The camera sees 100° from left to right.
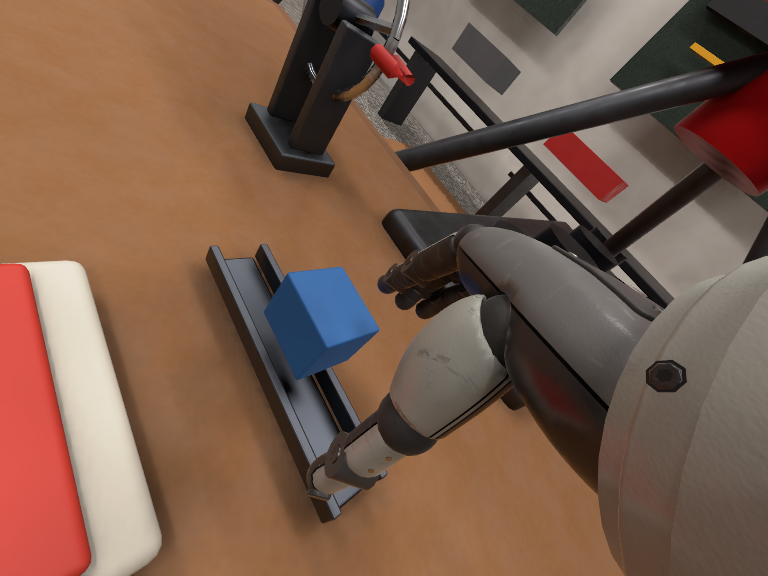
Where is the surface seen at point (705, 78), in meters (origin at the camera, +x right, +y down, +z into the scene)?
(0.719, -0.469, 0.729)

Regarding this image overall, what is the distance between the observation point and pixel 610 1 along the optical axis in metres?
3.017

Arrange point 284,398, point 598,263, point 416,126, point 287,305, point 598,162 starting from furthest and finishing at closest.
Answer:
point 416,126
point 598,162
point 598,263
point 284,398
point 287,305

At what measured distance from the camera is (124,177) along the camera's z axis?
0.316 m

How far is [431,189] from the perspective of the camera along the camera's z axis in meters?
3.148

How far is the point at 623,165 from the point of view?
3.112 meters

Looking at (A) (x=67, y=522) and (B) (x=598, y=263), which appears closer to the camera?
(A) (x=67, y=522)

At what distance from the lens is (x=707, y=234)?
2.801m

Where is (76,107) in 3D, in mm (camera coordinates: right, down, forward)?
(-315, -185, 334)

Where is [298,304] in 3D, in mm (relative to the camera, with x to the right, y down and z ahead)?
(-56, 11, 215)

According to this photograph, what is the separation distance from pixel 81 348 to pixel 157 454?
0.266 ft

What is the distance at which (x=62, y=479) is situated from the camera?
14.0 centimetres

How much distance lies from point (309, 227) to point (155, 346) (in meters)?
0.237

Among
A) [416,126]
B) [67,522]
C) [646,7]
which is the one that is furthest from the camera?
[416,126]

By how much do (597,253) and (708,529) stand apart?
120.7cm

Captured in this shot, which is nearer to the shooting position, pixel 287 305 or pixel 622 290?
pixel 622 290

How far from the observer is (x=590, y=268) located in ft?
0.238

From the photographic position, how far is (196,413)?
0.233 meters

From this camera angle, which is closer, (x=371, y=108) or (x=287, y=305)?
(x=287, y=305)

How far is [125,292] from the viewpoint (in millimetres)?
254

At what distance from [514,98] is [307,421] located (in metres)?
4.351

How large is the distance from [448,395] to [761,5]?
385.3 cm

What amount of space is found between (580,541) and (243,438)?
394 millimetres
